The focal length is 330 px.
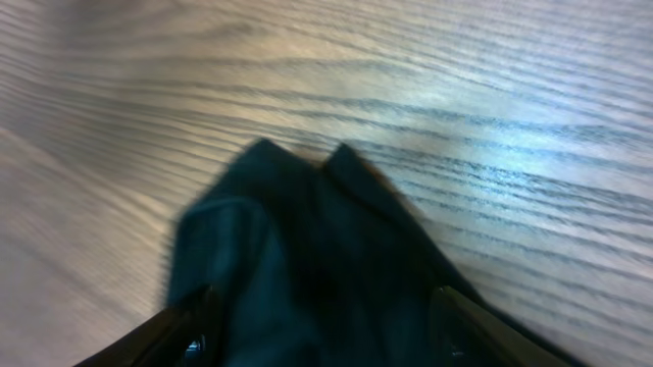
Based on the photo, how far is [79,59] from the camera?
225 millimetres

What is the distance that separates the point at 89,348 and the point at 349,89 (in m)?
0.244

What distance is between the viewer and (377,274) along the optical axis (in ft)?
0.532

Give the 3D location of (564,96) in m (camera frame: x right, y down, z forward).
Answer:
(0.103, -0.037, 0.140)

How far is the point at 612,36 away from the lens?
0.443 ft

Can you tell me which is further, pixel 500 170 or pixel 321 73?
pixel 321 73

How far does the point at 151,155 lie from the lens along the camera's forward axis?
207 millimetres

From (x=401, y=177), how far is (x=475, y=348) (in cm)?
10.0

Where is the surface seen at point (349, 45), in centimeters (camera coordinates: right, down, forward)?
(1.3, -7.0, 16.8)

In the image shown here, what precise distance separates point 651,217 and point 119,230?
0.914ft

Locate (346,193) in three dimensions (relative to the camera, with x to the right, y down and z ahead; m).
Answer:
(0.012, 0.006, 0.168)

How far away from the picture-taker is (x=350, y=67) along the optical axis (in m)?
0.168

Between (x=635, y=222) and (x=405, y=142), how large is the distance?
0.321 feet

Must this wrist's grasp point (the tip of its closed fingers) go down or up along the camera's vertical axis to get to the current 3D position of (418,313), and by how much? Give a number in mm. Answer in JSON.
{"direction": "down", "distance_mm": 28}

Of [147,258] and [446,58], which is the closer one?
[446,58]

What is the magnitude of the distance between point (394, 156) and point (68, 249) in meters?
0.232

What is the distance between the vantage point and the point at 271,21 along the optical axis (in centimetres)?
18.1

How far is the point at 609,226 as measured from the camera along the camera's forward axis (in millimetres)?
136

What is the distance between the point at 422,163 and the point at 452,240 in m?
0.038

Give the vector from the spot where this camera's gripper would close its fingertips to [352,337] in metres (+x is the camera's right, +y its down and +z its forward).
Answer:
(0.015, 0.042, 0.068)

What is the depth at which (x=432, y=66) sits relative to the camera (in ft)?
0.513

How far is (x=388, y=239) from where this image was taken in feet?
0.529

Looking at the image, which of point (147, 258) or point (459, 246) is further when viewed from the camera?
point (147, 258)

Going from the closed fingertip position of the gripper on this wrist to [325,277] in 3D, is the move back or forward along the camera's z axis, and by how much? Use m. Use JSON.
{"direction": "forward", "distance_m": 0.071}

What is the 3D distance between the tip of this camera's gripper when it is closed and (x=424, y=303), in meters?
0.082
